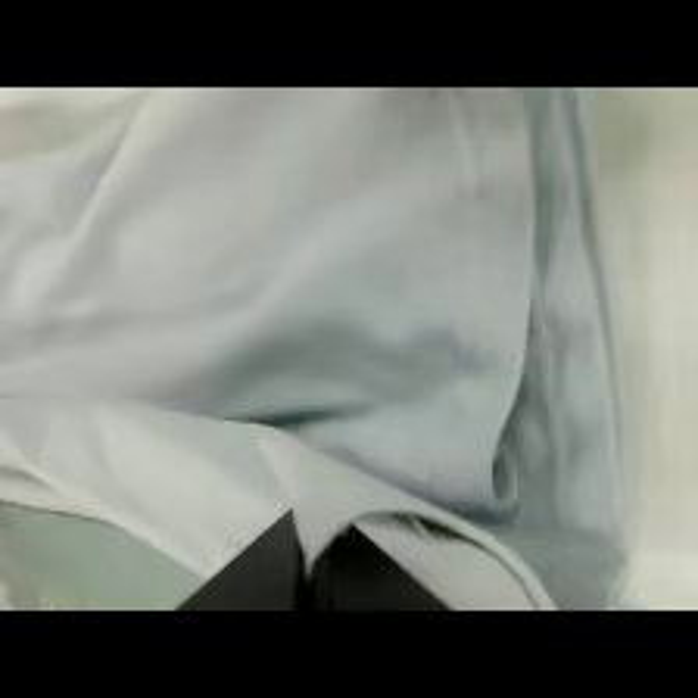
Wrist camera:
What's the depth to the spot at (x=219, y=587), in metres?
0.140 m

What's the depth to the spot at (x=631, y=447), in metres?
0.218 m

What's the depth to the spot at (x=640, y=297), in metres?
0.202 m

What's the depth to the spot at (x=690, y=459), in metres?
0.210 m

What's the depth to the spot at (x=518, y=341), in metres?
0.229 m

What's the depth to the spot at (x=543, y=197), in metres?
0.212 m

